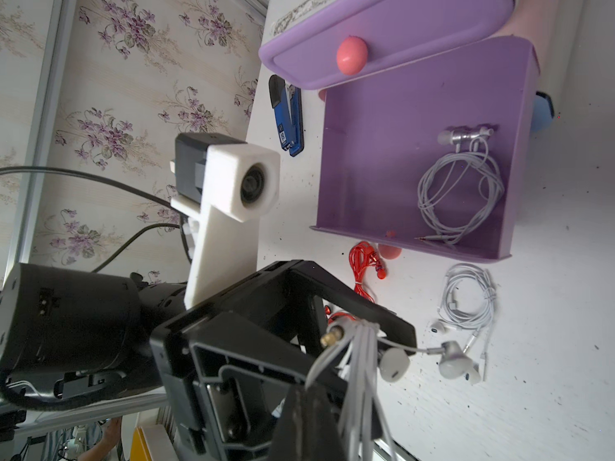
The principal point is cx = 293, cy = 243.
Compute the position of the pink knob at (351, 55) relative to the camera in inches. Axis convention: x forward, y left, z up. Answer: (8.1, -1.5, 5.1)
